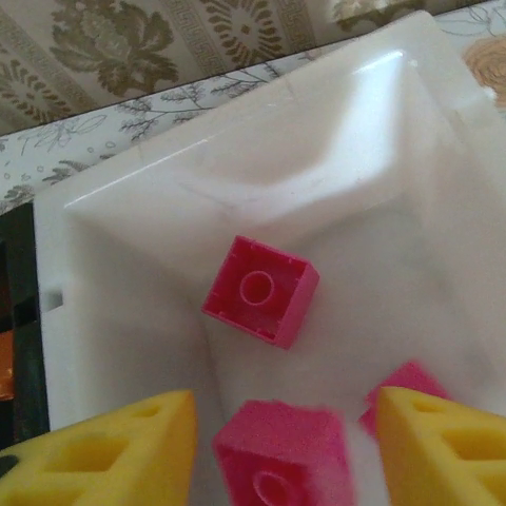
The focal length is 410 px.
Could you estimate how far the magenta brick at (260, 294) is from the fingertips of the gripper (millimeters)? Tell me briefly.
Around 62 mm, I'd say.

